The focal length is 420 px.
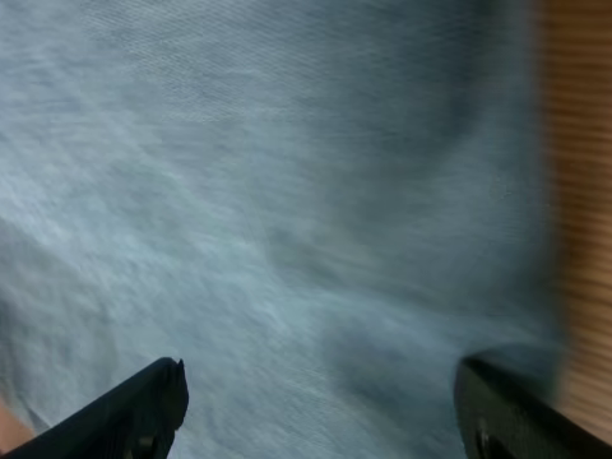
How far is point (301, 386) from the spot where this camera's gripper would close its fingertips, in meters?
0.05

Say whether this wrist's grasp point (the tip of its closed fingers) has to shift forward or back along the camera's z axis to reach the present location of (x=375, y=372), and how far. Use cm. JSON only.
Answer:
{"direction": "forward", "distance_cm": 2.3}

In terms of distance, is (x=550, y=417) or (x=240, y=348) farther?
(x=240, y=348)

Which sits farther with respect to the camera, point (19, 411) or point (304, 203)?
point (19, 411)

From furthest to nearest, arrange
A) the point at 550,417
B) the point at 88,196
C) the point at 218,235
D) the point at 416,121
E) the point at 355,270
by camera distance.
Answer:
the point at 88,196 > the point at 218,235 > the point at 355,270 > the point at 416,121 > the point at 550,417

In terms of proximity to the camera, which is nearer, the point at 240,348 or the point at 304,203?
the point at 304,203

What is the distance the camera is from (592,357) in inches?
3.31

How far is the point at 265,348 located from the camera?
140 millimetres

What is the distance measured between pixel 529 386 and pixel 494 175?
0.05m

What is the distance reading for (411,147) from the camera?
88mm

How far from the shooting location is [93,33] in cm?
12.7

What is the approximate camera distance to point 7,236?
0.717ft

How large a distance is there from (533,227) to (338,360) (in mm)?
69

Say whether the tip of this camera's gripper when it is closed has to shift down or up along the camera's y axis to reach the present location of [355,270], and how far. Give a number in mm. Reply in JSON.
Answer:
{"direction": "up", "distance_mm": 24}

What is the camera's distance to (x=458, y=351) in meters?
0.10

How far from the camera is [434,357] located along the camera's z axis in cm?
10.5

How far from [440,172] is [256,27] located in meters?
0.05

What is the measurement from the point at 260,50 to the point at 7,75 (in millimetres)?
123

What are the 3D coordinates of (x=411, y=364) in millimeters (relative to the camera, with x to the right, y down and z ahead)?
(28, 36, 110)

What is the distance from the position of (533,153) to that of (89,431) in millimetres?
88

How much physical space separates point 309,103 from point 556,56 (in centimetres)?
5.1

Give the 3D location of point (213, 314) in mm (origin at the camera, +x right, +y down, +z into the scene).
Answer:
(-33, 30, 149)

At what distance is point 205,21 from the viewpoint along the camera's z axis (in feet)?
0.34

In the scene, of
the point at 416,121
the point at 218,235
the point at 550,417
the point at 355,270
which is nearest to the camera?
the point at 550,417

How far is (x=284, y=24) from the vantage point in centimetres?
9.3

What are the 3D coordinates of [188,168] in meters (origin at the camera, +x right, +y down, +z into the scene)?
(-0.036, -0.019, 0.128)

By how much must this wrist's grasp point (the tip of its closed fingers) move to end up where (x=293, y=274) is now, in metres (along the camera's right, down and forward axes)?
(-0.007, -0.021, 0.026)
